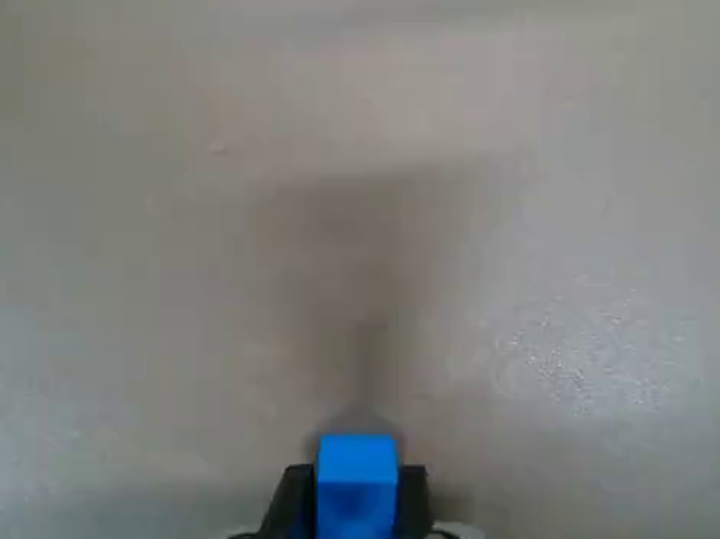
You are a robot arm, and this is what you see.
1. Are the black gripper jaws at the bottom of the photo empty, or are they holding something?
Holding something
2. Tell me: pixel (x=610, y=500) or pixel (x=541, y=38), which is nearer the camera?
Pixel (x=541, y=38).
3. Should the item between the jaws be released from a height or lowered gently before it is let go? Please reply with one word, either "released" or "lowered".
Lowered
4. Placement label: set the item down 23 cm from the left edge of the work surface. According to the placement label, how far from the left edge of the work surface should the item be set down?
23 cm
5. I want to know how far pixel (x=123, y=452) is from the camera. A rough figure will do.
Around 15 centimetres.
6. How far is the blue cube at pixel (x=356, y=507) from where the picture was taken? A rough figure will do.
Around 13 centimetres.
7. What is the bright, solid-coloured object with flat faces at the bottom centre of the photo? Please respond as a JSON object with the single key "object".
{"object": "blue block"}
8. How far is pixel (x=541, y=38) from pixel (x=123, y=452)? A rough figure will do.
Around 14 centimetres.
